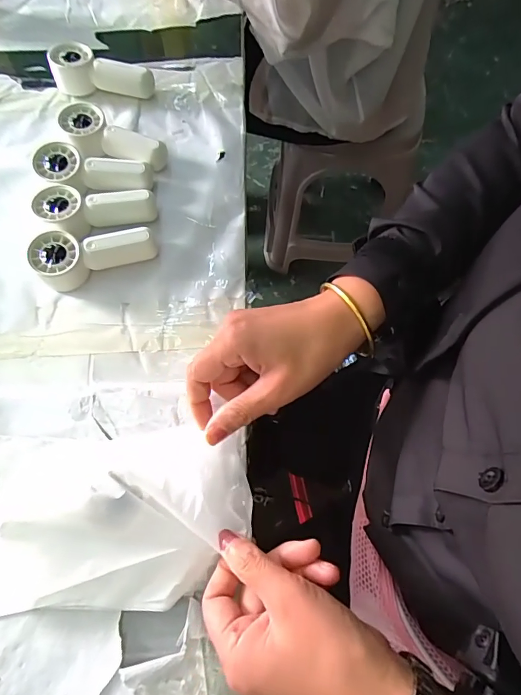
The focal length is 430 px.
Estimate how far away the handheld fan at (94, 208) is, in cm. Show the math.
Edge pixels: (32, 210), (157, 217)
Physical size ≈ 12.1 cm
Size in the image = sqrt((157 - 32)^2 + (217 - 210)^2) = 125 px
Distance from the camera = focal length * physical size / size in the image = 430 * 12.1 / 125 = 41.6 cm
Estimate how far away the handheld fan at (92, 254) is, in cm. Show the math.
Edge pixels: (36, 273), (149, 229)
Physical size ≈ 11.2 cm
Size in the image = sqrt((149 - 36)^2 + (273 - 229)^2) = 121 px
Distance from the camera = focal length * physical size / size in the image = 430 * 11.2 / 121 = 39.8 cm
